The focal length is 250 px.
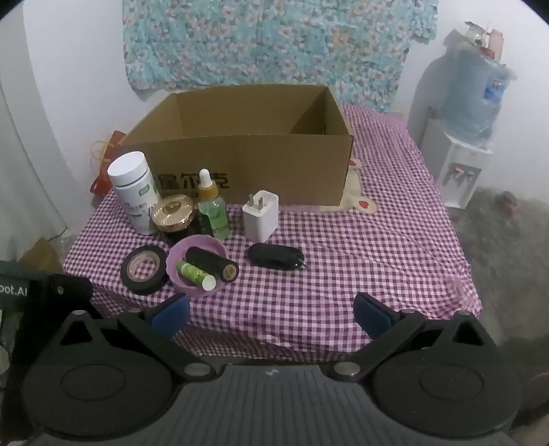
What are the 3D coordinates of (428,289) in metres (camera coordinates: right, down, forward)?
(0.181, 0.064, 0.256)

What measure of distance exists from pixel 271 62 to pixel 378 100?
0.471 meters

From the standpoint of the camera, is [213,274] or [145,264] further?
[145,264]

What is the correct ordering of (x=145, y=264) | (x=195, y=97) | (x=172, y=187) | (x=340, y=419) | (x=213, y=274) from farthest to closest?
1. (x=195, y=97)
2. (x=172, y=187)
3. (x=145, y=264)
4. (x=213, y=274)
5. (x=340, y=419)

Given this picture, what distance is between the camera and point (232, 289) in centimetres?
26.6

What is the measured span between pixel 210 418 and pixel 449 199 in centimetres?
127.1

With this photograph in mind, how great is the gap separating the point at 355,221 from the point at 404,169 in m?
0.183

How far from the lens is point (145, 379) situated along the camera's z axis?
47 millimetres

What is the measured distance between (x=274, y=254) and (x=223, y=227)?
68 millimetres

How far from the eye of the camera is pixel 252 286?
268 millimetres

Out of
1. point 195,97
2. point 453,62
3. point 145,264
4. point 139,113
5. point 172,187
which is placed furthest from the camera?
point 139,113

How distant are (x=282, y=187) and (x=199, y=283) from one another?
162 millimetres

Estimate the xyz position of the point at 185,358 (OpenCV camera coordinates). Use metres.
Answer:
(-0.023, 0.033, 0.059)

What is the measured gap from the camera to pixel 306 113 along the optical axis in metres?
0.438

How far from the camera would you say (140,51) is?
831mm

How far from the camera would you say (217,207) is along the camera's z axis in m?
0.276

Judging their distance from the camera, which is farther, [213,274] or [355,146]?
[355,146]

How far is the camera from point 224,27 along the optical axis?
760 millimetres

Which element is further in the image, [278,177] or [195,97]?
[195,97]

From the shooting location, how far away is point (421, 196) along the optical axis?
1.181ft

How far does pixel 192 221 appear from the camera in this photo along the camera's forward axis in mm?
299

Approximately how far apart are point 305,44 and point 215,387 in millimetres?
1077

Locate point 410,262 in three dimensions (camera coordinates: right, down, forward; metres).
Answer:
(0.168, 0.035, 0.281)
